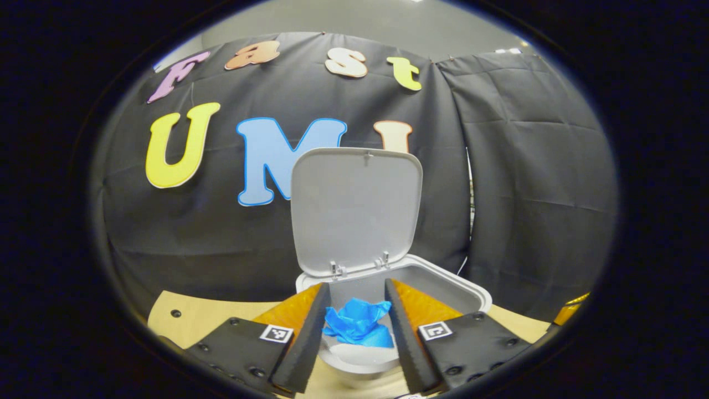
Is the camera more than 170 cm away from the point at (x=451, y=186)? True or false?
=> false
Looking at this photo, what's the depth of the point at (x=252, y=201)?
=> 54.5 cm
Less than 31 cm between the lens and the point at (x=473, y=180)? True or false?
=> false
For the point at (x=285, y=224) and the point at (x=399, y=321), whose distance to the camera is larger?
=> the point at (x=285, y=224)
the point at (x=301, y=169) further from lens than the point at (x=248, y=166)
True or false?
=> false
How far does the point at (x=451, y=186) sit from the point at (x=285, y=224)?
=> 82.7 cm
